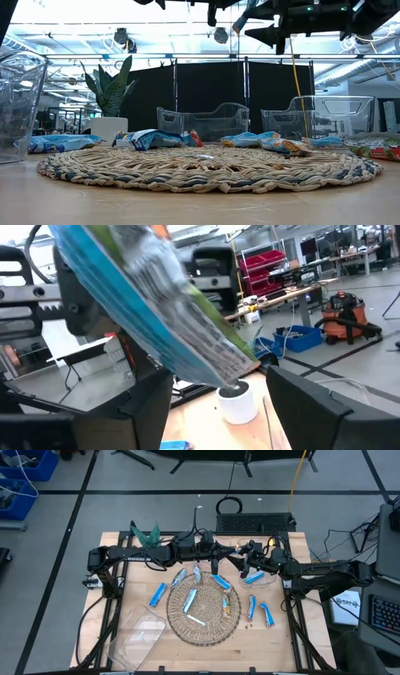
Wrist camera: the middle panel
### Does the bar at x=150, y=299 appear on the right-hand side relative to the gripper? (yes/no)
No

